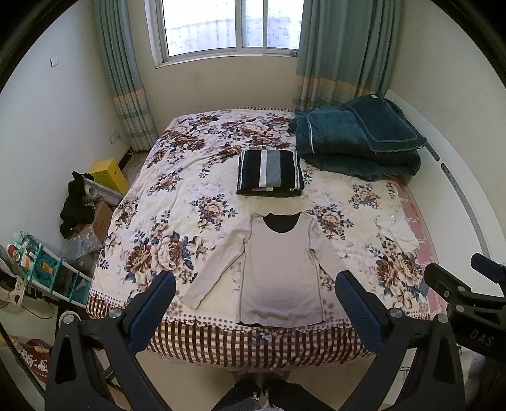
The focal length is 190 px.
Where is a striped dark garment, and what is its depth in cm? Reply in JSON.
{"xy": [271, 173], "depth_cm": 89.2}
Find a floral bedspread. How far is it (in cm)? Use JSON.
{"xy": [182, 204], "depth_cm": 93.1}
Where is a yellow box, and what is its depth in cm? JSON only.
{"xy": [106, 171], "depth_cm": 133.8}
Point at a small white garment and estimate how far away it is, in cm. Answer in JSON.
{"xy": [396, 229], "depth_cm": 84.9}
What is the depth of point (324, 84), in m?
1.381
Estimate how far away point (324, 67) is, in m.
1.238
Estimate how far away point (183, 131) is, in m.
1.336
